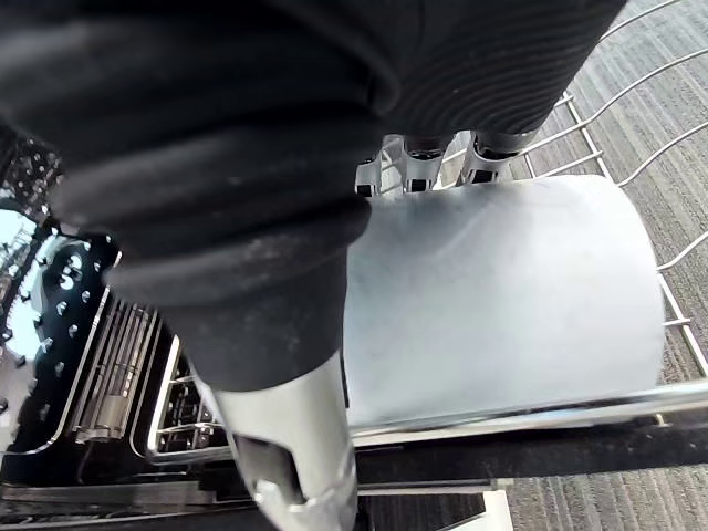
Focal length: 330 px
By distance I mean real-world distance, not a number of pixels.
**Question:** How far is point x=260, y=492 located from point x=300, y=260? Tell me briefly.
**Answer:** distance from point x=260, y=492 to point x=300, y=260 is roughly 4.9 centimeters

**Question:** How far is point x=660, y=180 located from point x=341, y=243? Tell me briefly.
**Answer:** distance from point x=660, y=180 to point x=341, y=243 is roughly 86.3 centimeters

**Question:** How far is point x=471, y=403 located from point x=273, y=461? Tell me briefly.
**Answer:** distance from point x=471, y=403 to point x=273, y=461 is roughly 6.5 centimeters

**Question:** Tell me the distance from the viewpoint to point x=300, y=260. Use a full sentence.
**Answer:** From the viewpoint of this photo, point x=300, y=260 is 5.1 centimeters away.

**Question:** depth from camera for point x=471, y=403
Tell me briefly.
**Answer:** The photo places point x=471, y=403 at a depth of 10.2 centimeters.

